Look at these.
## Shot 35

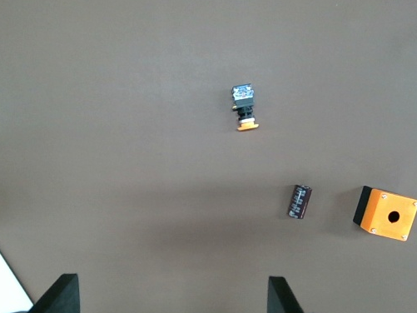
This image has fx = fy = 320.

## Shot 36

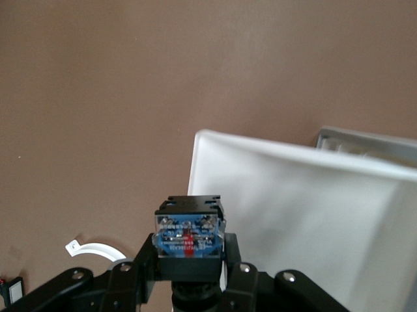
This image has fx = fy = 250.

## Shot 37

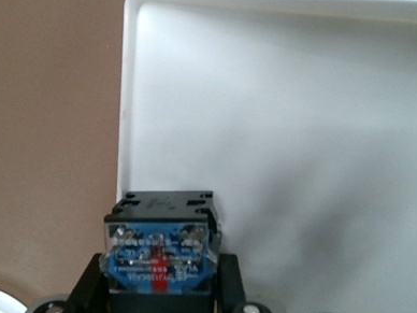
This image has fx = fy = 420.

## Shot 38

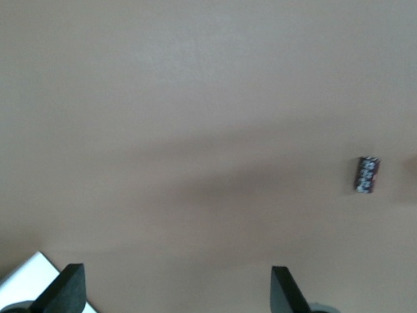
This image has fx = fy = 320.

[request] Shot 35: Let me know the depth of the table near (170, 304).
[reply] 65.6 cm
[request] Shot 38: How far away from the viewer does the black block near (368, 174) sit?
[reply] 55.6 cm
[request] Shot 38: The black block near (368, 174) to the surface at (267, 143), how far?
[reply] 18.3 cm
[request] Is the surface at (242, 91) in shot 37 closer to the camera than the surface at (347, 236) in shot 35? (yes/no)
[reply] yes
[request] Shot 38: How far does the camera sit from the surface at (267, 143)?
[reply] 56.6 cm
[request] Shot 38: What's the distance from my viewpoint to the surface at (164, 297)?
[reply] 63.1 cm
